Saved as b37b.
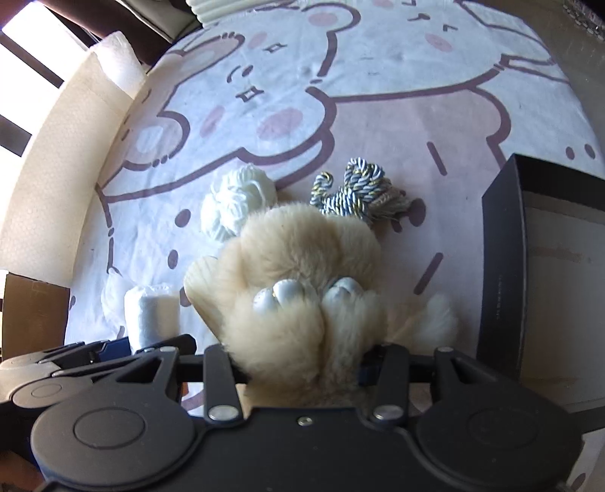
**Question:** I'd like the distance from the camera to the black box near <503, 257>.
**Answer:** It's roughly 151 millimetres from the lens.

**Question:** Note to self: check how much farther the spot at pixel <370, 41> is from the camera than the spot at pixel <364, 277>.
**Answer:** The spot at pixel <370, 41> is 152 millimetres farther back.

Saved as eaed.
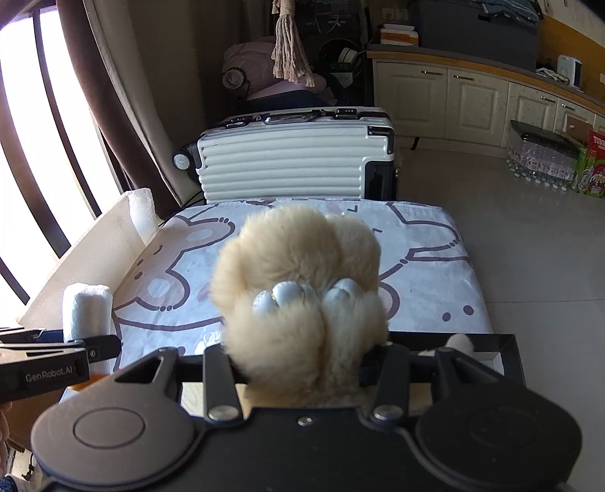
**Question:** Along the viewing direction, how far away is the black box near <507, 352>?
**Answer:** It's 287 millimetres away.

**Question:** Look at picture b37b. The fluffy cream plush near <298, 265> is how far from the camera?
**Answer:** It's about 108 millimetres away.

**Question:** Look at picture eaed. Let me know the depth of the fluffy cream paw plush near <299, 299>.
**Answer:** I'd estimate 97 millimetres.

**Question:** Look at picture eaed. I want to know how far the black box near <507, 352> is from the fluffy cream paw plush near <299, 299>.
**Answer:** roughly 341 millimetres

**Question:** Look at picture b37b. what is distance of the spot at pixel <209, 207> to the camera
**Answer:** 223 millimetres from the camera.

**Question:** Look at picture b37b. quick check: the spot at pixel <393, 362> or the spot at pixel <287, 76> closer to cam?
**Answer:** The spot at pixel <393, 362> is in front.

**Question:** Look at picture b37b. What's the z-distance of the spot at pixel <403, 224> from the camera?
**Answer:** Approximately 211 millimetres.

